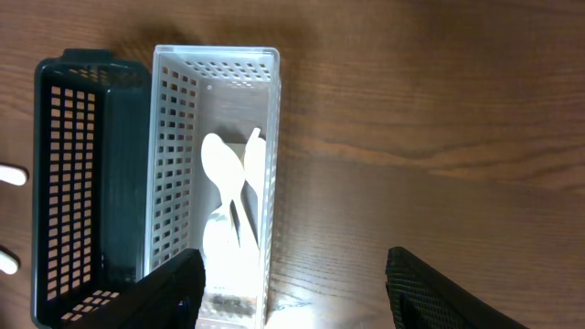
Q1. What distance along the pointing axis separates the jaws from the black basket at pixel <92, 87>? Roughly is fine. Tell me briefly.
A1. 11 inches forward.

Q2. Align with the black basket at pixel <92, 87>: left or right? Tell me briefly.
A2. I'm going with left.

